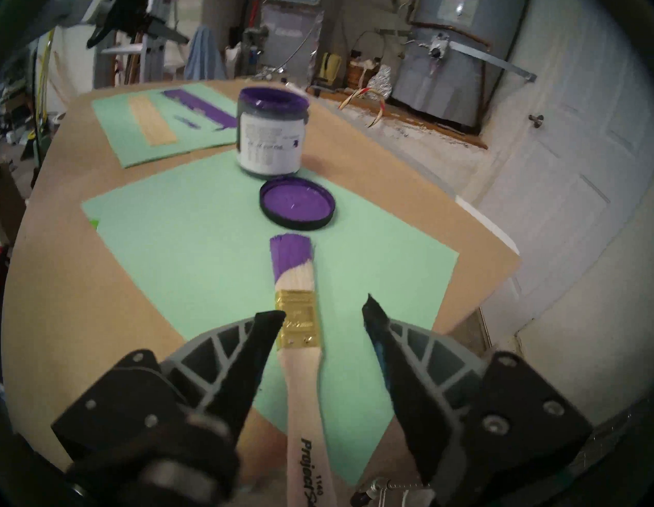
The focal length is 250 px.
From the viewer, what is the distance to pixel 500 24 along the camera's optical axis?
1.014 m

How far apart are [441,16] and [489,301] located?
1.523 meters

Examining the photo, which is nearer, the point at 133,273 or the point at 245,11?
the point at 133,273

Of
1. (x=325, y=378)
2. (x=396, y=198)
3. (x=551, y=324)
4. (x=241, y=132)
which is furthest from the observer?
(x=551, y=324)

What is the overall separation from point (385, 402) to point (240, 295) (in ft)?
0.357

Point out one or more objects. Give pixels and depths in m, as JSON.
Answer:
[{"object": "brush", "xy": [298, 319], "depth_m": 0.148}]

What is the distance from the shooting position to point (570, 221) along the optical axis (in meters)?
0.785

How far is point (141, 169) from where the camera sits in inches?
8.91

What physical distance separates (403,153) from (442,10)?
1.423 metres

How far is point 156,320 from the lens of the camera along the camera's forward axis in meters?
0.135

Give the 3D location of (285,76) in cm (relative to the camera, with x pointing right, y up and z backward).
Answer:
(-25.1, 108.7, -142.2)

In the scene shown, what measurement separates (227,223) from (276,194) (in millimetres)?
59

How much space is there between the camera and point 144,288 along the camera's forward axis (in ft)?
0.479

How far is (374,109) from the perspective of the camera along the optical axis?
132.1cm

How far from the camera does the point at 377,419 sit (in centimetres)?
12.8

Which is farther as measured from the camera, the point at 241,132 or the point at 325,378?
the point at 241,132

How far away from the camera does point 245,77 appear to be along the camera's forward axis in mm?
1309

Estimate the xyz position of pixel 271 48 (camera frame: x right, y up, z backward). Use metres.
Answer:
(-0.330, 1.221, -1.317)
